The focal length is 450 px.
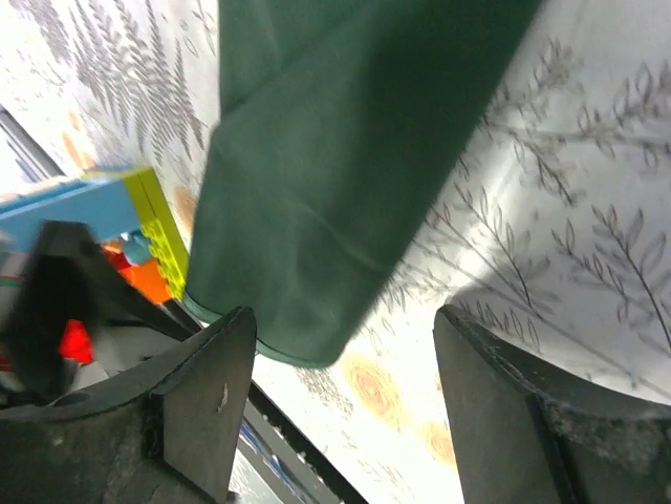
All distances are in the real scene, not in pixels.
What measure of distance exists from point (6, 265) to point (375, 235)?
0.471 ft

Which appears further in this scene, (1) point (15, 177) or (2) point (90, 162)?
(1) point (15, 177)

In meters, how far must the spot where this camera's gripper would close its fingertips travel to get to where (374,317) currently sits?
0.035

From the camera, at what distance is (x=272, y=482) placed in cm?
40.2

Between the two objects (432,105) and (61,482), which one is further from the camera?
(432,105)

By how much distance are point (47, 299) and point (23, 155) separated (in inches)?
21.46

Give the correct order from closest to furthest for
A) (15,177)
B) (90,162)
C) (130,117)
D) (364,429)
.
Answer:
1. (364,429)
2. (130,117)
3. (90,162)
4. (15,177)

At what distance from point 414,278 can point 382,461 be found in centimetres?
12.9

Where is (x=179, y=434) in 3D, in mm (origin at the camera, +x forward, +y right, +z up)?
(82, -28, -33)

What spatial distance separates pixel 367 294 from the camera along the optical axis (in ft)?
0.527

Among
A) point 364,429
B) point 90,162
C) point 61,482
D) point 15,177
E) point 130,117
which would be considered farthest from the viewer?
point 15,177

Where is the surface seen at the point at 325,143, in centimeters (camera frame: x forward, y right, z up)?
(13.7, -0.3, 3.3)

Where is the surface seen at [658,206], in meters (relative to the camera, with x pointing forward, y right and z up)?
(0.090, 0.066, 0.009)

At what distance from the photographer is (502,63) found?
10.0 cm

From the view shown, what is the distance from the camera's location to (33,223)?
25.0 centimetres

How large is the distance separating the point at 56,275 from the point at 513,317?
179 mm

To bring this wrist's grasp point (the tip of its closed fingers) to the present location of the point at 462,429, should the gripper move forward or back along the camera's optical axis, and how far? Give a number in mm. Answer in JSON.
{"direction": "back", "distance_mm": 37}

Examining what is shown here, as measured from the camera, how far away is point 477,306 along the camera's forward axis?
0.138m

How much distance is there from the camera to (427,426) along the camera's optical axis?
188 millimetres

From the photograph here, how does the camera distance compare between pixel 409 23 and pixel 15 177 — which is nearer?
pixel 409 23

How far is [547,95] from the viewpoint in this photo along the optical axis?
9.6cm

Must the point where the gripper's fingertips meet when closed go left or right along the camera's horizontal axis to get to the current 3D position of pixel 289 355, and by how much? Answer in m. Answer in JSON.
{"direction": "left", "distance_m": 0.022}

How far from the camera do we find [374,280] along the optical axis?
0.157 m

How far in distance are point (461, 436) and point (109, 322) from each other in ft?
0.551

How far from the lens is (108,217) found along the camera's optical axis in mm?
275

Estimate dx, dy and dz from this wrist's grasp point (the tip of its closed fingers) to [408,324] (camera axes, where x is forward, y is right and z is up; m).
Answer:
(0.018, 0.024, -0.007)

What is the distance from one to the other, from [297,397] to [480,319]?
0.558 ft
